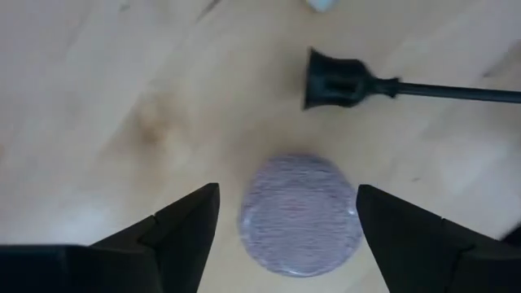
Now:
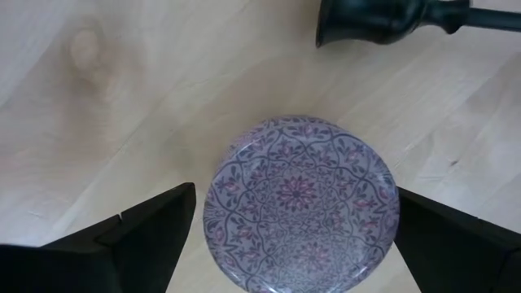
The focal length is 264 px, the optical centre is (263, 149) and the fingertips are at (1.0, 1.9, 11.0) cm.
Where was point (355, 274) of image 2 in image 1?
[341, 257]
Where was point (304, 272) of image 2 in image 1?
[306, 256]
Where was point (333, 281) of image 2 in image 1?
[326, 261]
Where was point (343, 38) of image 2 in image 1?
[321, 105]
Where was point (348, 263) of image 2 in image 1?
[335, 249]
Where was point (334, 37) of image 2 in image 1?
[315, 105]
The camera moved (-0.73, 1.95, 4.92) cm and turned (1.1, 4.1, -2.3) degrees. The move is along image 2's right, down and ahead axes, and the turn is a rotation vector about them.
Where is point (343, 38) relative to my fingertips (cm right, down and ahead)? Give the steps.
Same point in image 1: (321, 105)
Lens distortion: small
Corrected for the turn = (321, 105) rotated by (-1.1, -4.1, 2.3) degrees = (303, 113)
Disparity in y = 113 - 38 = 75 px
Pixels from centre = 113 - 149 = -36 px
Depth = (focal length · move down - pixels from centre · move ahead) / disparity = (264 · 1.95 - (-36) · 4.92) / 75 = (514.8 - (-177.12)) / 75 = 691.92 / 75 = 9.2 cm
Right of the camera = (x - centre x) · depth / focal length = (343 - 263) · 9.2 / 264 = 2.8 cm
Down from the camera = (y - centre y) · depth / focal length = (38 - 149) · 9.2 / 264 = -3.9 cm
From the fingertips = (right, down, depth) - fingertips = (2.8, -3.9, 9.2) - (1.0, 1.9, 11.0) = (1.8, -5.8, -1.8) cm
Between the fingers? no
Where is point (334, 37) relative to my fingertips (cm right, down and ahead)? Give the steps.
Same point in image 1: (315, 105)
Lens distortion: small
Corrected for the turn = (315, 105) rotated by (-1.1, -4.1, 2.3) degrees = (297, 112)
Disparity in y = 112 - 37 = 75 px
Pixels from centre = 112 - 149 = -37 px
Depth = (focal length · move down - pixels from centre · move ahead) / disparity = (264 · 1.95 - (-37) · 4.92) / 75 = (514.8 - (-182.04)) / 75 = 696.84 / 75 = 9.3 cm
Right of the camera = (x - centre x) · depth / focal length = (334 - 263) · 9.3 / 264 = 2.5 cm
Down from the camera = (y - centre y) · depth / focal length = (37 - 149) · 9.3 / 264 = -3.9 cm
From the fingertips = (right, down, depth) - fingertips = (2.5, -3.9, 9.3) - (1.0, 1.9, 11.0) = (1.5, -5.8, -1.7) cm
Between the fingers? no
